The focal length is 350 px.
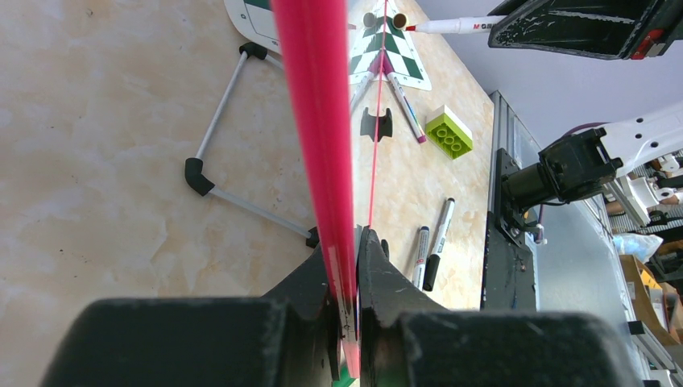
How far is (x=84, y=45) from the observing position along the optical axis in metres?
0.216

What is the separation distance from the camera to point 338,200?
6.2 cm

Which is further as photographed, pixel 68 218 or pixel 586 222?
pixel 586 222

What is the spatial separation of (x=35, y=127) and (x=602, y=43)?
1.097 ft

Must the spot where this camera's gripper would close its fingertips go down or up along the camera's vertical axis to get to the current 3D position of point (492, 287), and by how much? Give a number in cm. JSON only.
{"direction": "down", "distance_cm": 9.7}

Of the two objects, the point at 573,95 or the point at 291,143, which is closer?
the point at 291,143

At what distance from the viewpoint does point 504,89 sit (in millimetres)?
769

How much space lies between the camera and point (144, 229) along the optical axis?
19.9 cm

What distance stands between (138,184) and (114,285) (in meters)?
0.060

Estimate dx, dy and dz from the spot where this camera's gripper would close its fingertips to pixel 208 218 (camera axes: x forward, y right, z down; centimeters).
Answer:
(7.7, -9.1, -0.3)

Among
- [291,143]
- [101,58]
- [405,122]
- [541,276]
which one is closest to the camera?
[101,58]

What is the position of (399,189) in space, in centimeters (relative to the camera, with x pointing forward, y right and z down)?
(38.0, 5.7, -0.4)

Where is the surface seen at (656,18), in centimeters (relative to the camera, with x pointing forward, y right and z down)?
(19.5, 17.5, -9.9)

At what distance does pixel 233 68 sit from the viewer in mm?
290

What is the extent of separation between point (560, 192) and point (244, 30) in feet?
1.498

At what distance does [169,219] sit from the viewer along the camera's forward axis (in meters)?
0.210

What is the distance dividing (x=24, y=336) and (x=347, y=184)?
0.589 feet

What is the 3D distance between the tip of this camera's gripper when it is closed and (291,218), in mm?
128

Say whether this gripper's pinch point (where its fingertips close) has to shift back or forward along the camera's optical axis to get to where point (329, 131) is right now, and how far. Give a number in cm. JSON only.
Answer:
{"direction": "back", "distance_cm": 9.9}

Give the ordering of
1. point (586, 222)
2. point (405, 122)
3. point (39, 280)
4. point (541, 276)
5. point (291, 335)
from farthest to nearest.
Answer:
point (586, 222), point (541, 276), point (405, 122), point (39, 280), point (291, 335)

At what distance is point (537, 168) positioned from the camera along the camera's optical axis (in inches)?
20.45

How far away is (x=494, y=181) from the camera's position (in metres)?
0.559

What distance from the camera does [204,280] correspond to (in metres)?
0.209

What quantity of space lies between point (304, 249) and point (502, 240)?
34.5 centimetres

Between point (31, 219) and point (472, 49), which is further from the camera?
point (472, 49)

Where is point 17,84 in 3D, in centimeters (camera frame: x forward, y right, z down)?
(18.5, -17.7, -5.9)
